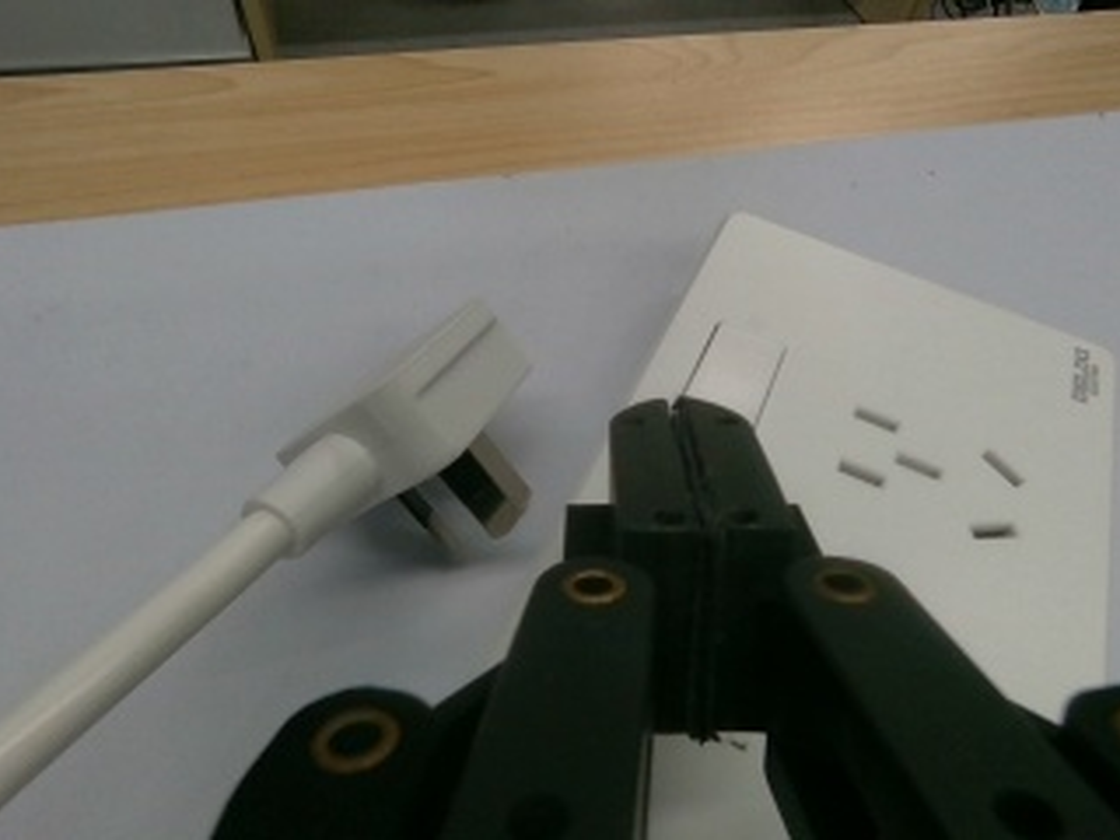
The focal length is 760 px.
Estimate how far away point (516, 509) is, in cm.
13.1
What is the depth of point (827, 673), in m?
0.062
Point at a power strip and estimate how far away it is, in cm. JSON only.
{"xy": [904, 509], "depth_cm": 12.6}
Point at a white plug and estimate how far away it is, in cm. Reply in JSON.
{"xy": [425, 428], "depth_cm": 11.3}
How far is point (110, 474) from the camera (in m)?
0.141
